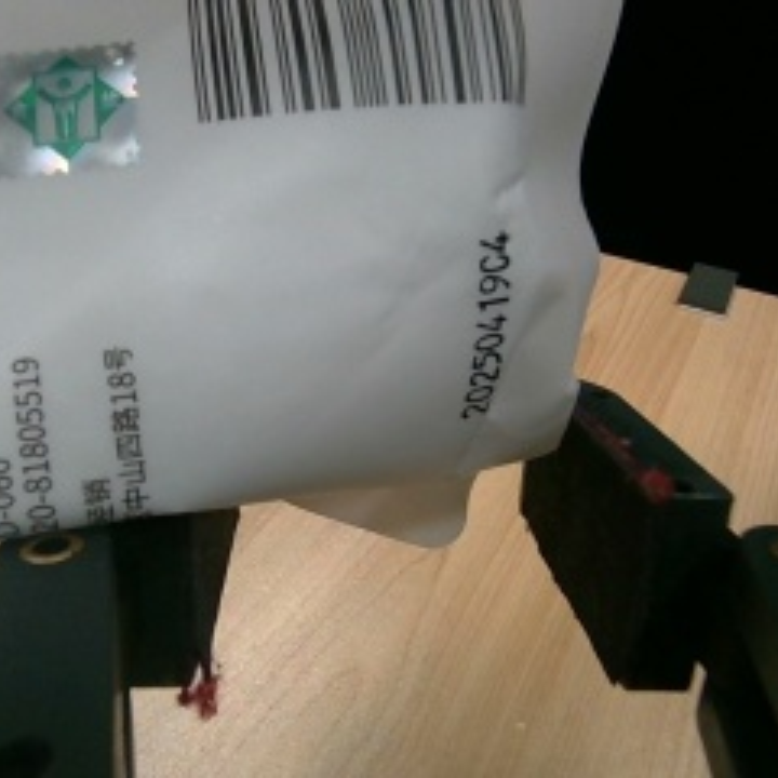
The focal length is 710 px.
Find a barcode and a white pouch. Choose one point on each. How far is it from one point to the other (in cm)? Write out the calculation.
Barcode: at (286, 56), depth ≈ 5.7 cm
White pouch: at (92, 260), depth ≈ 5.5 cm
Difference across the image ≈ 2.3 cm
Depth difference = 5.7 - 5.5 = 0.2 cm
Distance = sqrt(difference across the image^2 + depth difference^2) = sqrt(2.3^2 + 0.2^2) = 2.3 cm
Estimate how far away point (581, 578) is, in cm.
8.1
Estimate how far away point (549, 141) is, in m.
0.062
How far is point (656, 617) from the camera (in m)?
0.071
